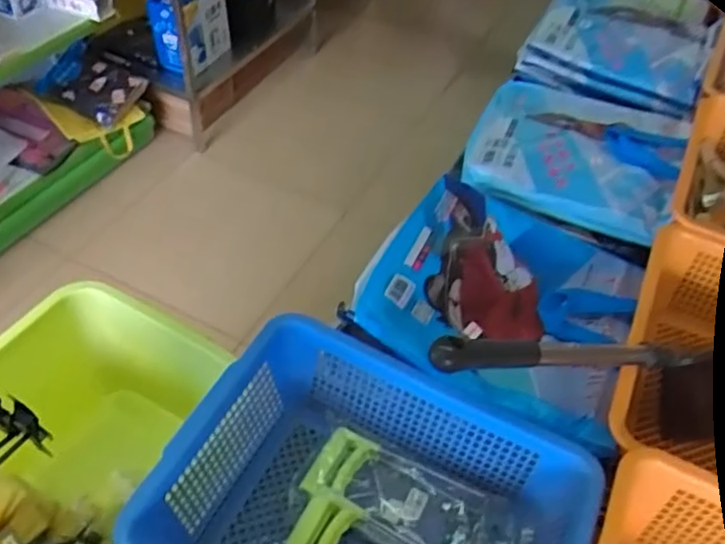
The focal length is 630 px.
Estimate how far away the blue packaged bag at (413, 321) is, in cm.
82.3
